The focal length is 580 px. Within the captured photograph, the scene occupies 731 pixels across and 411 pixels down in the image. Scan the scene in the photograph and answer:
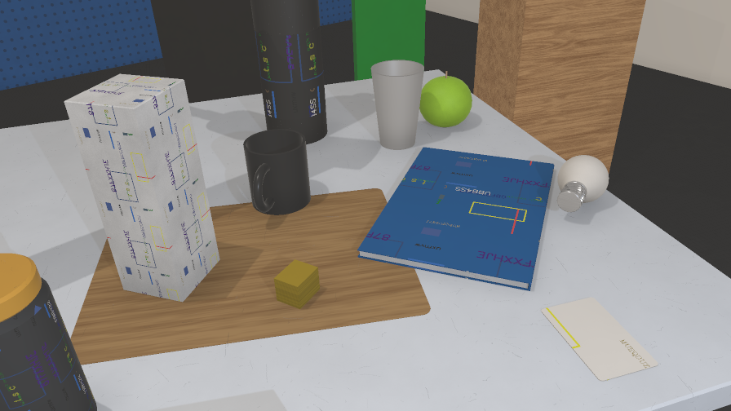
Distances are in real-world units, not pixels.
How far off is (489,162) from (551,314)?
27.4cm

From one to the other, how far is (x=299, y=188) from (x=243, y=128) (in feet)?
0.871

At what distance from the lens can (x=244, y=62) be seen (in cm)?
276.5

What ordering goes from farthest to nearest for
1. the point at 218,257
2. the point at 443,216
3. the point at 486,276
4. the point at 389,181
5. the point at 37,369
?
the point at 389,181
the point at 443,216
the point at 218,257
the point at 486,276
the point at 37,369

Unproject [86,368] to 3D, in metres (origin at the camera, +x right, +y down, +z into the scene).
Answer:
(-0.226, 0.132, 0.468)

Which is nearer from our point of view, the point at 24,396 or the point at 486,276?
the point at 24,396

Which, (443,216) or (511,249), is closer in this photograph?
(511,249)

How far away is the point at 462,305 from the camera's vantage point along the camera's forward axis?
0.519 m

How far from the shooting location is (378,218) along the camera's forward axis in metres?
0.630

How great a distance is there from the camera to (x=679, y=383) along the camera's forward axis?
0.437 m

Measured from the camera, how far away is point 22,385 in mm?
355

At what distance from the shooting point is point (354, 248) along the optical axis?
599 mm

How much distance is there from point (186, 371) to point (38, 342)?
13.1cm

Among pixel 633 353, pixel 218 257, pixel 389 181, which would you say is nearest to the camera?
pixel 633 353

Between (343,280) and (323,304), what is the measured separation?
0.039 metres

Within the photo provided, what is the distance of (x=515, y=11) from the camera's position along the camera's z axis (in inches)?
68.70

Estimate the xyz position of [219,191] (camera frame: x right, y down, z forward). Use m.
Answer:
(-0.180, -0.018, 0.712)

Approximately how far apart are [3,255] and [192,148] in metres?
0.185

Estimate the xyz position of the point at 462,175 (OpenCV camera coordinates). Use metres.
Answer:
(0.119, -0.036, 0.707)

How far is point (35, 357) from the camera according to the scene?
0.355m

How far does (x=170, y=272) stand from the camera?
51.7cm

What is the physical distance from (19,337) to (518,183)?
0.528m
